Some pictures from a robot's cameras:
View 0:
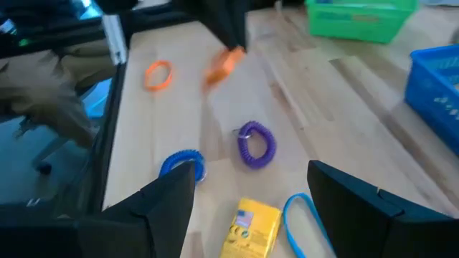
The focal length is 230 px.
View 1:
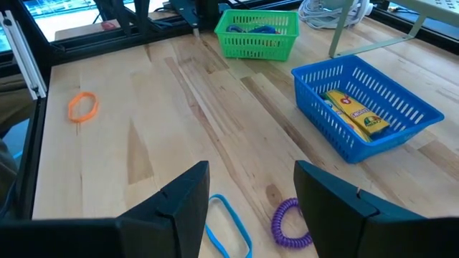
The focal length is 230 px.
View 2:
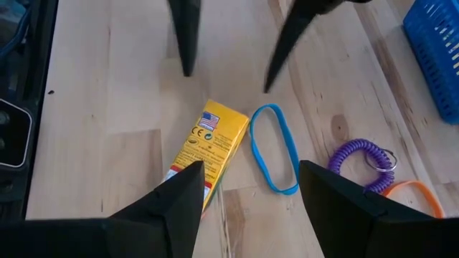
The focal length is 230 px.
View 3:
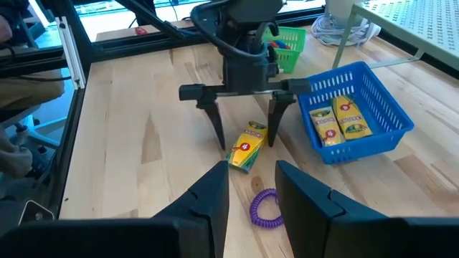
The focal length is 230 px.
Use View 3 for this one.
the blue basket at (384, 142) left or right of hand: Right.
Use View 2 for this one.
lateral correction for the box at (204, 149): Left.
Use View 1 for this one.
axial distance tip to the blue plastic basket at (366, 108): 8.8 in.
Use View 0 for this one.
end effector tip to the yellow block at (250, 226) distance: 4.1 in.
